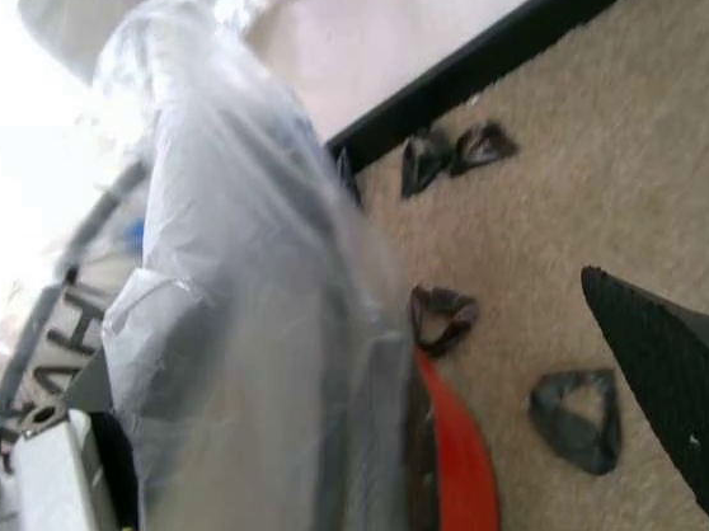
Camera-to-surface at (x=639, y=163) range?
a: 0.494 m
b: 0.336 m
b
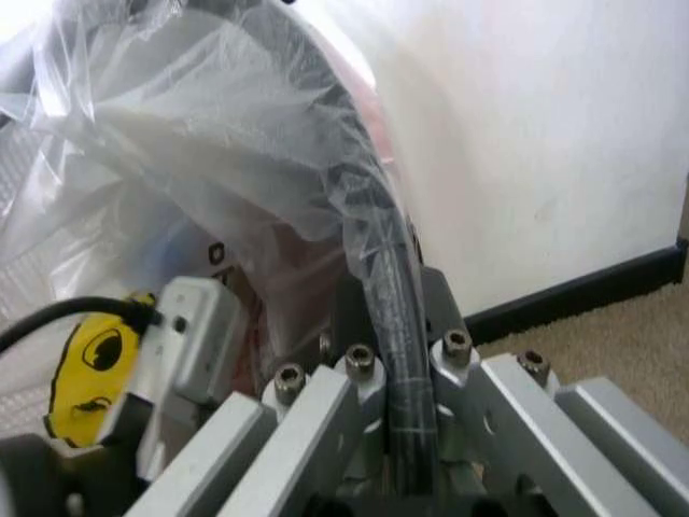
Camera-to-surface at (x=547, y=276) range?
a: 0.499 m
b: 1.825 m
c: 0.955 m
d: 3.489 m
a
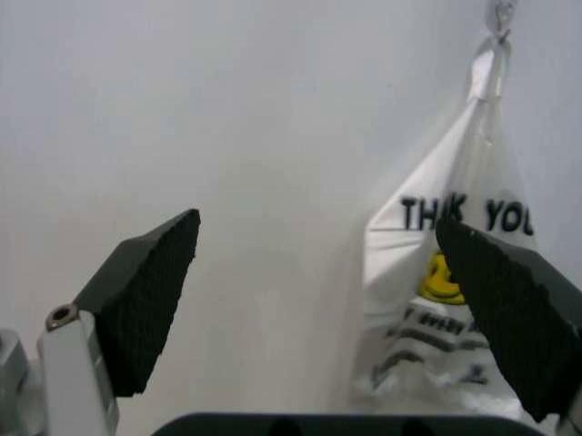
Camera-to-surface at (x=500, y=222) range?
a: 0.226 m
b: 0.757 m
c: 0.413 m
c
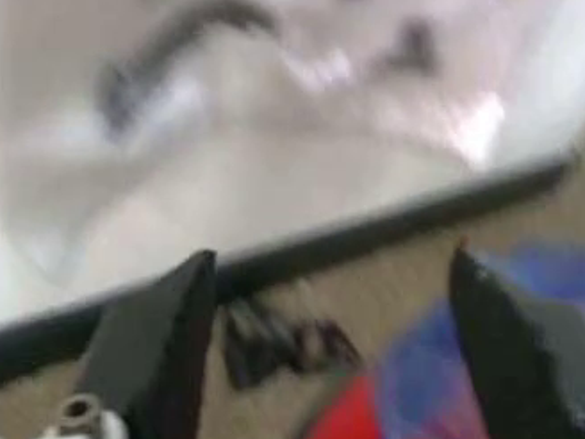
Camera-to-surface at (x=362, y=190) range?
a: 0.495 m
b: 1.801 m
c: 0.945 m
a
